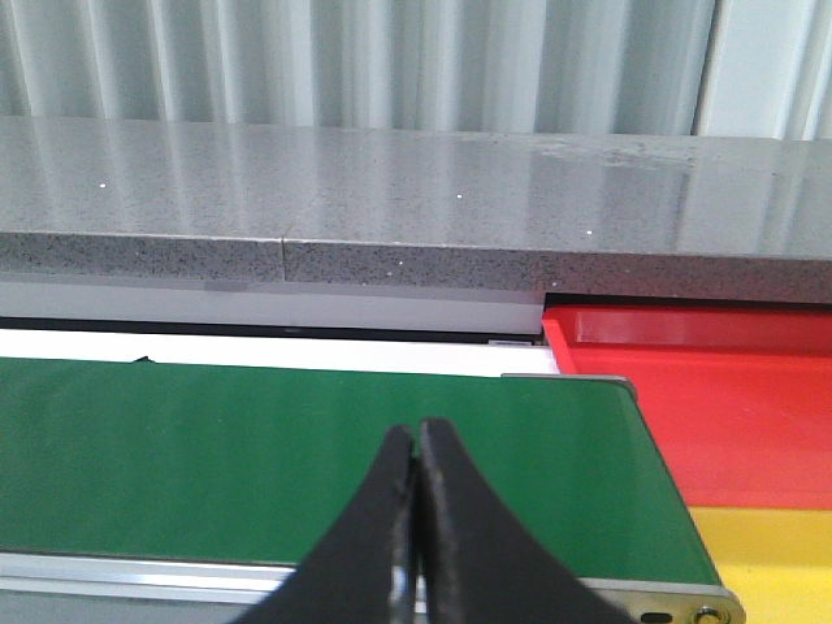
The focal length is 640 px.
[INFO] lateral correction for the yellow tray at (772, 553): right
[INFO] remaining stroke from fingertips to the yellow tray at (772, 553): 173 millimeters
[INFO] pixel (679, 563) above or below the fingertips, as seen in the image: below
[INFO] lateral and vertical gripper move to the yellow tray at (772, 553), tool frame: right by 184 millimeters and down by 173 millimeters
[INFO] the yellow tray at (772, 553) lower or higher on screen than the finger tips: lower
